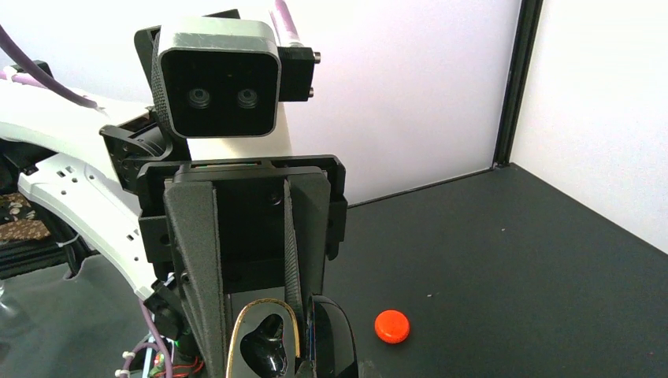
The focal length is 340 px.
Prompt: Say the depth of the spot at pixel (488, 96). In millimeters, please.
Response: 810

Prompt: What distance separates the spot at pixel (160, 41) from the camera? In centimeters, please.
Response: 11.5

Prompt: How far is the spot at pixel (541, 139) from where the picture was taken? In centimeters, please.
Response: 78.0

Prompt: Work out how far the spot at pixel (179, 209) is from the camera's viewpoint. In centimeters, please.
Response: 13.5

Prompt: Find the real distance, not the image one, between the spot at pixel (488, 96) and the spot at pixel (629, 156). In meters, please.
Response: 0.306

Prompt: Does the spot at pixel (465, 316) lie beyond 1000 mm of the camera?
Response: No

